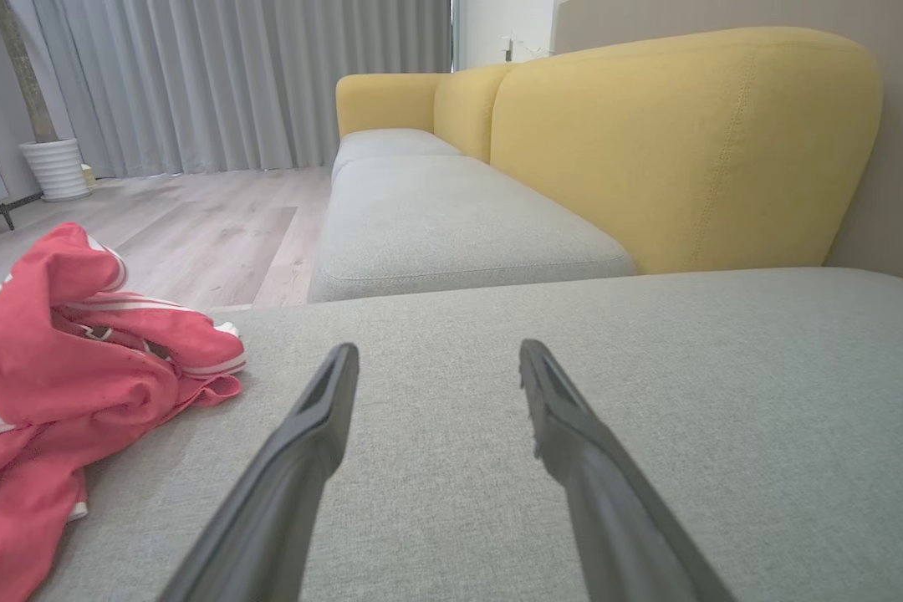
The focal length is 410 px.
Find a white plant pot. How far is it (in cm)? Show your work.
Position in the image: (52, 157)
Edge pixels: (35, 175), (80, 163)
Apparent span = √((80 − 35)² + (175 − 163)²) = 47 px
Actual span ≈ 28.0 cm
Distance from the camera = focal length × actual span / apparent span = 410 × 28.0 / 47 = 244.3 cm
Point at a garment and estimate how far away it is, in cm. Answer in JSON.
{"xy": [78, 360], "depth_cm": 23.2}
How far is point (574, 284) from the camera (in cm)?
49.9
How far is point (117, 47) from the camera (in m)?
2.965
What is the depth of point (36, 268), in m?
0.232
